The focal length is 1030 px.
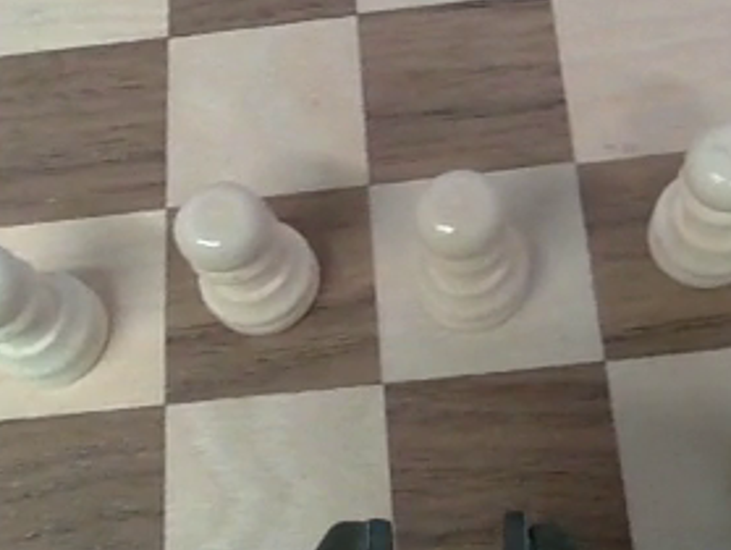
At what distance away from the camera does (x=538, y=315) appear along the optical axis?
142 millimetres

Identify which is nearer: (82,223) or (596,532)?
(596,532)

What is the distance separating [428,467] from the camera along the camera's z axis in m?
0.138

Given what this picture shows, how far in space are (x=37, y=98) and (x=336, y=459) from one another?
7.6cm

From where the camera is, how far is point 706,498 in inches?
5.17

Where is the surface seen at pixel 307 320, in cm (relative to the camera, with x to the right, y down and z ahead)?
(-0.8, 0.6, 14.6)

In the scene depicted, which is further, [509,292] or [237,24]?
[237,24]

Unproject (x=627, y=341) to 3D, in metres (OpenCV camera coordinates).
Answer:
(0.036, 0.009, 0.139)

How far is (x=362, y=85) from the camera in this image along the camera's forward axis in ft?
0.515

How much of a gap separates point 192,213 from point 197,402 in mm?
32

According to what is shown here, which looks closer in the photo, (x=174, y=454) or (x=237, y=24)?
(x=174, y=454)

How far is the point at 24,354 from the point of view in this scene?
139 mm

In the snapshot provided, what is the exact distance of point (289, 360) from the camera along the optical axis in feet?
0.476

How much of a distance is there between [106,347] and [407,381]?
0.143ft

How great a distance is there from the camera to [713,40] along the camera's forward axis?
151 mm

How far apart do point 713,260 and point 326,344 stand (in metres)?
0.054

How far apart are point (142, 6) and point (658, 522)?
0.367ft

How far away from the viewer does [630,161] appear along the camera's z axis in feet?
0.483

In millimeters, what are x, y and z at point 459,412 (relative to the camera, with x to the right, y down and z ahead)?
(13, 18, 139)

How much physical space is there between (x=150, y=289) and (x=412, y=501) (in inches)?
1.92

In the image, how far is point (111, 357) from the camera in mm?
149
